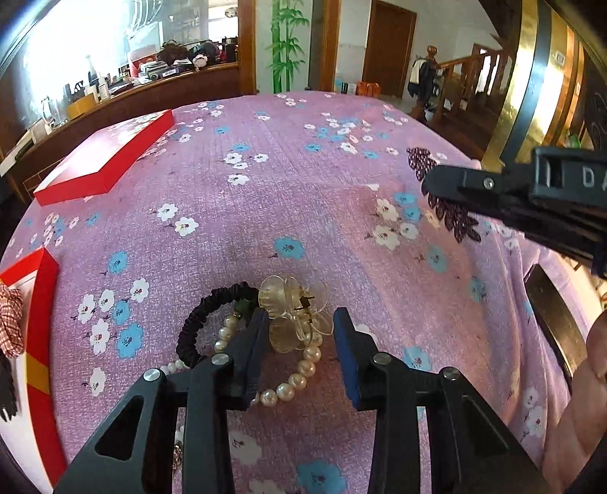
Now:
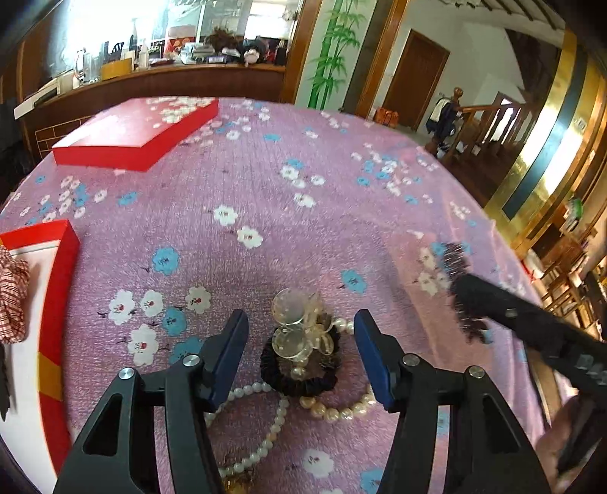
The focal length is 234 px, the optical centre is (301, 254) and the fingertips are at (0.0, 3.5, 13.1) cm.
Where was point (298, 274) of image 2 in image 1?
[226, 250]
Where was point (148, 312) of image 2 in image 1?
[103, 308]
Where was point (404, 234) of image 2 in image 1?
[353, 188]
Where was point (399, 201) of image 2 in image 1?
[356, 158]
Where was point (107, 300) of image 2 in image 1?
[77, 305]
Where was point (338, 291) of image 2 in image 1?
[270, 260]
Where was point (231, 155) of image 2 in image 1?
[180, 156]
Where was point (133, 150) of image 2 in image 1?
[93, 176]
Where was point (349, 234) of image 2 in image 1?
[285, 200]
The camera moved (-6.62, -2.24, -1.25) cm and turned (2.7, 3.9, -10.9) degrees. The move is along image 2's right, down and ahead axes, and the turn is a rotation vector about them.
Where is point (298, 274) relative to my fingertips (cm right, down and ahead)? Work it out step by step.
In image 1: (226, 250)
Lens distortion: small
With the camera's turn undone = (226, 250) rotated by (-2.7, -3.9, 10.9) degrees = (209, 245)
Shift in x = 209 - 298 = -89 px
Pixels from centre = 209 - 301 = -92 px
Depth = (focal length × move right - pixels from centre × move ahead) / shift = (234 × (-6.62) - (-92) × (-1.25)) / (-89) = (-1549.08 - 115) / (-89) = -1664.08 / (-89) = 18.7 cm
Right of the camera = (x - centre x) × depth / focal length = (298 - 301) × 18.7 / 234 = -0.2 cm
Down from the camera = (y - centre y) × depth / focal length = (274 - 254) × 18.7 / 234 = 1.6 cm
From the fingertips = (right, down, depth) - fingertips = (-0.2, 1.6, 18.7) - (0.0, 3.5, 13.1) = (-0.2, -1.9, 5.6) cm
If I closed now, would that point be between the fingertips? no
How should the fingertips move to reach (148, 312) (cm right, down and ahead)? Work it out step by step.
In image 1: (103, 308)
Lens distortion: too large to triangulate
Estimated depth ≈ 13.1 cm
Right of the camera ≈ -10.5 cm
Down from the camera ≈ 4.0 cm
From the fingertips = (right, down, depth) - fingertips = (-10.5, 4.0, 13.1) - (0.0, 3.5, 13.1) = (-10.5, 0.5, 0.0) cm
If I closed now, would that point be between the fingertips? no
